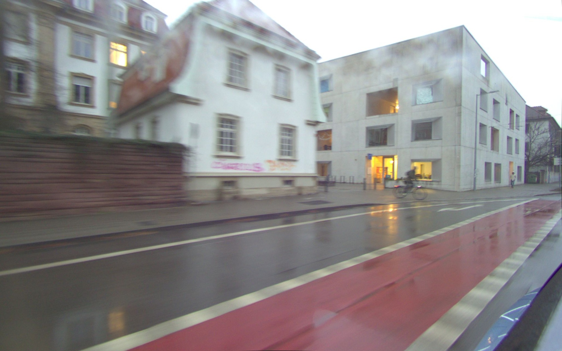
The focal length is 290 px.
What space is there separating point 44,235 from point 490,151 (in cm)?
3630

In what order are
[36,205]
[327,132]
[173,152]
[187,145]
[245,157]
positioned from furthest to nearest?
[327,132] > [245,157] > [187,145] > [173,152] > [36,205]

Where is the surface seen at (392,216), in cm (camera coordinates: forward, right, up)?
(1013, 402, -149)

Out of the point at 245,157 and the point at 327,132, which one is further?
the point at 327,132

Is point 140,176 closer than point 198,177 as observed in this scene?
Yes

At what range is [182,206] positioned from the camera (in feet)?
36.2

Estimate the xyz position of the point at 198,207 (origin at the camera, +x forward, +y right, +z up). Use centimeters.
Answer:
(1097, -299, -128)

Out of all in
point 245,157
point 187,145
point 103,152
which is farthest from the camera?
point 245,157

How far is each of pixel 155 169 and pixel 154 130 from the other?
512cm

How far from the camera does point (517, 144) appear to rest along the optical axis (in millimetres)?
38923

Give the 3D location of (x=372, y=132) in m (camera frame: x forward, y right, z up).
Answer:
(32.09, 10.53, 4.19)

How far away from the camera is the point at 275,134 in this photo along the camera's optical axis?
15.6 m

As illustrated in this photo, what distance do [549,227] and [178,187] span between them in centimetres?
1187

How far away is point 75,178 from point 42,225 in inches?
76.8

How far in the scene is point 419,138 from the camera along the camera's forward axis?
1089 inches

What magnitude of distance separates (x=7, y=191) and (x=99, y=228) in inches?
124

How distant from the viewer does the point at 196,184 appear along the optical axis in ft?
41.2

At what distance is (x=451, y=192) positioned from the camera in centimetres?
2268

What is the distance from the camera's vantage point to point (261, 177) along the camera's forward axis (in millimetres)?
14896

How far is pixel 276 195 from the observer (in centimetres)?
1552

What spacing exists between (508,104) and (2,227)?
4533 centimetres

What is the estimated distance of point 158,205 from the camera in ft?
35.1

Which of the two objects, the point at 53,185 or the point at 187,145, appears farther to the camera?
the point at 187,145
